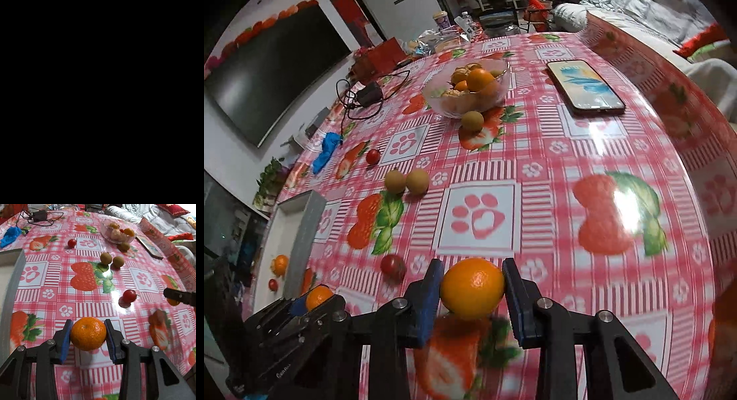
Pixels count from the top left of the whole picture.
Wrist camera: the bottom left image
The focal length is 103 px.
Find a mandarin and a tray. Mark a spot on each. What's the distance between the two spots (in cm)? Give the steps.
Mandarin: at (88, 333), depth ≈ 9.0 cm
Tray: at (11, 289), depth ≈ 12.4 cm
Gap across the image ≈ 12.3 cm
Depth gap = 12.4 - 9.0 = 3.4 cm
Straight-line distance = √(gap across the image² + depth gap²) = √(12.3² + 3.4²) = 12.8 cm
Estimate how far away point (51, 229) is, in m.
0.282
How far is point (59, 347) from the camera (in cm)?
7.2
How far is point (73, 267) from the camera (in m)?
0.197
